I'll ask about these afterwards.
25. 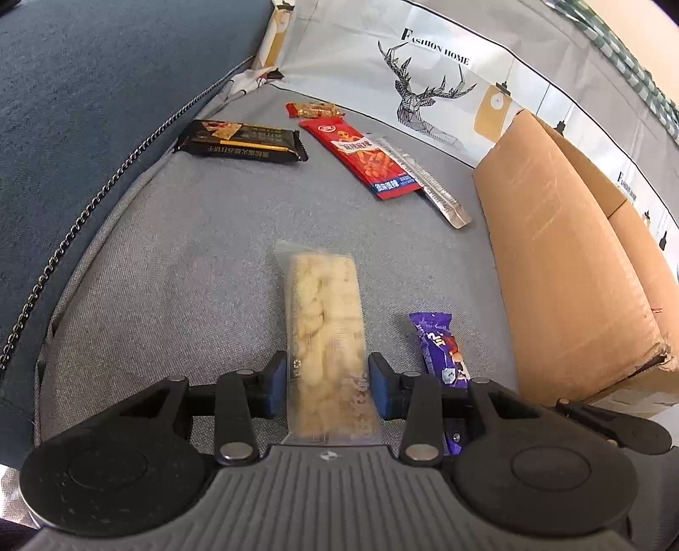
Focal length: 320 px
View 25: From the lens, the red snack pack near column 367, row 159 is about 315 millimetres away.
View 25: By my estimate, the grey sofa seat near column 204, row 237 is 205 millimetres from the camera.
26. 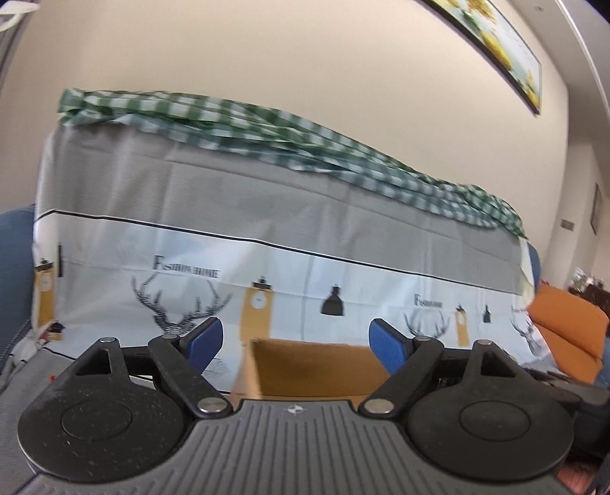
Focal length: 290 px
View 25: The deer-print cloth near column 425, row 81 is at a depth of 446 millimetres.
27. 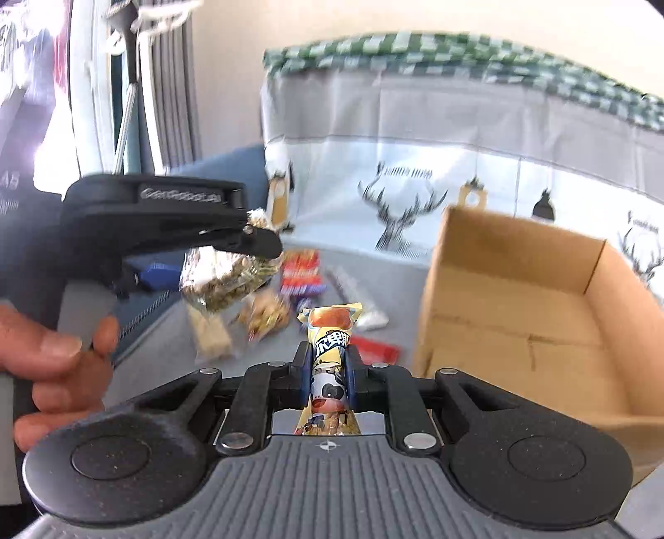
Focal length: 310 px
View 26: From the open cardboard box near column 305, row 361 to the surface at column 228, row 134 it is 420 millimetres.
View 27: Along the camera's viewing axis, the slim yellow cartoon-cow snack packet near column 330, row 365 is 117 millimetres out.
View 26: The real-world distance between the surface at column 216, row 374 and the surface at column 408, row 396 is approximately 430 millimetres.
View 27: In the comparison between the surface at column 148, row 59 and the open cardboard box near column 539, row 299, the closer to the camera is the open cardboard box near column 539, row 299.
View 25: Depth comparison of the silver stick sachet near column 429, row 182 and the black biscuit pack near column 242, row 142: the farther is the silver stick sachet.
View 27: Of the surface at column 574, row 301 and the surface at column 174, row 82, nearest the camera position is the surface at column 574, row 301.
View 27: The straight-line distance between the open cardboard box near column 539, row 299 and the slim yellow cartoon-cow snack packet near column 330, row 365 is 422 millimetres.
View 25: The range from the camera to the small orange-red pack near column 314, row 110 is 343 millimetres.
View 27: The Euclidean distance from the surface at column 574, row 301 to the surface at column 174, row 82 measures 1219 millimetres.
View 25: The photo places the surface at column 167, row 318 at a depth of 165 millimetres.
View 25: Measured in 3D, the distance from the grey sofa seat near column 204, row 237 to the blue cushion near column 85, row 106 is 122 millimetres.
